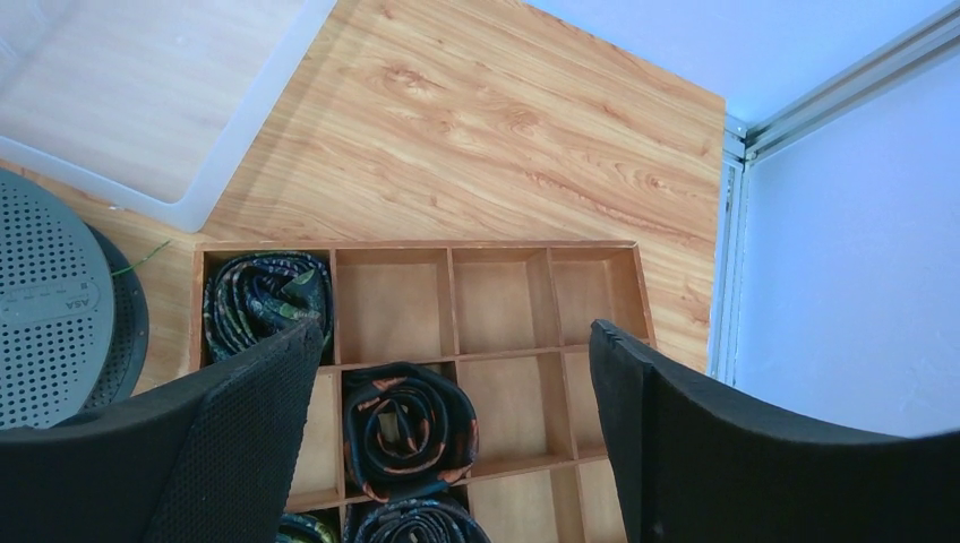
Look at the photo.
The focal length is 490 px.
Q1. Which way must you shift to be aligned with the translucent white tray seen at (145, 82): left or right? Tell me briefly.
A1. Left for the translucent white tray.

Q2. Advance the TCP 0.54 meters along its approach direction: would it remain short of the translucent white tray? (Y/N)
A2. N.

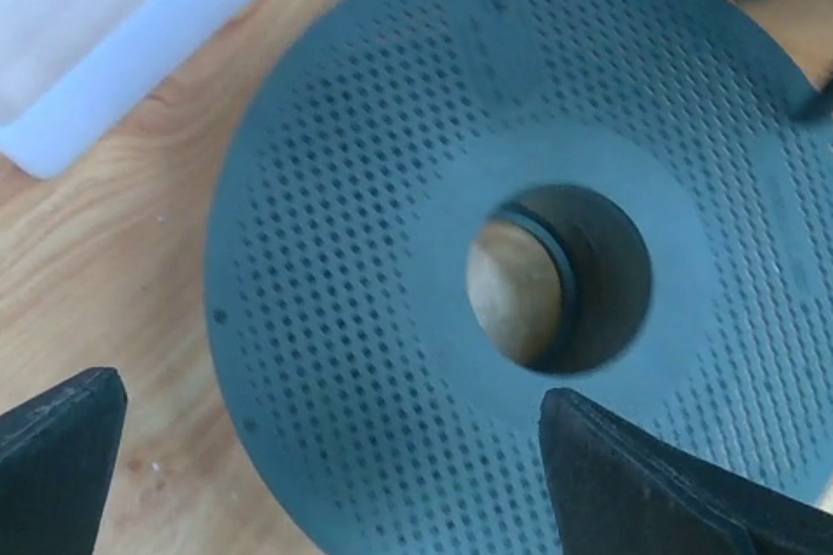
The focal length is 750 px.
Q3. Which way must you shift to be aligned with the black perforated plastic spool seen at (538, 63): left or right? Tell me briefly.
A3. Right for the black perforated plastic spool.

Q4. Advance the TCP 0.2 meters along its approach direction: would it remain short of the black perforated plastic spool? (Y/N)
A4. N.

